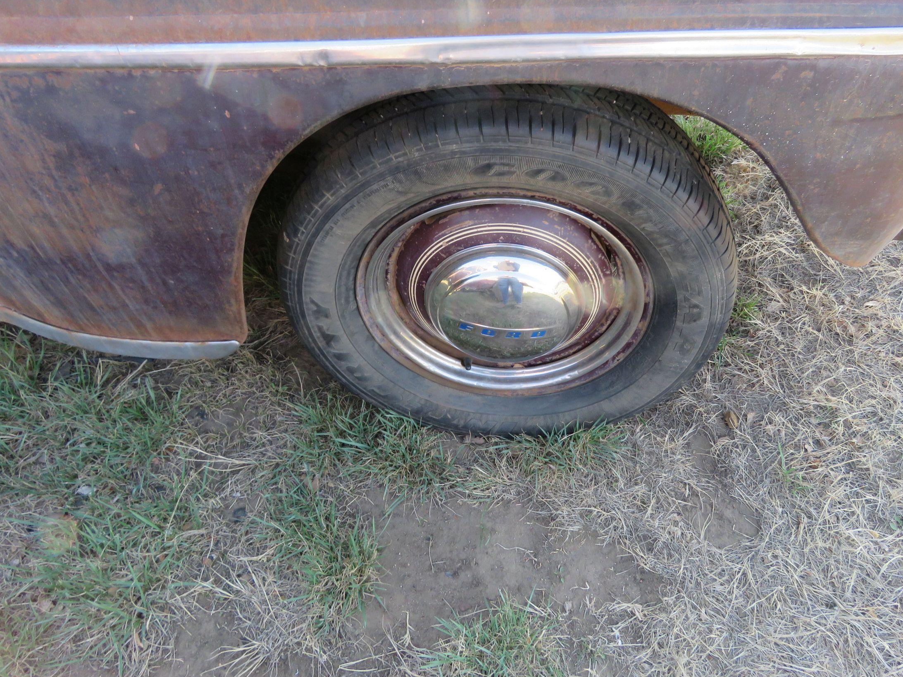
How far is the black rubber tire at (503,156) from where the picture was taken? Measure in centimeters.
102.7
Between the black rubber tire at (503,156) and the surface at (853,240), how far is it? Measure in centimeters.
51.2
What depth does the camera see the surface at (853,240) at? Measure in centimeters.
106.0
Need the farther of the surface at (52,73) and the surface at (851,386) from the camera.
surface at (851,386)
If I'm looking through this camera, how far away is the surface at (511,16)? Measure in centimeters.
85.8
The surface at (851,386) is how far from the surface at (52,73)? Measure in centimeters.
145.0
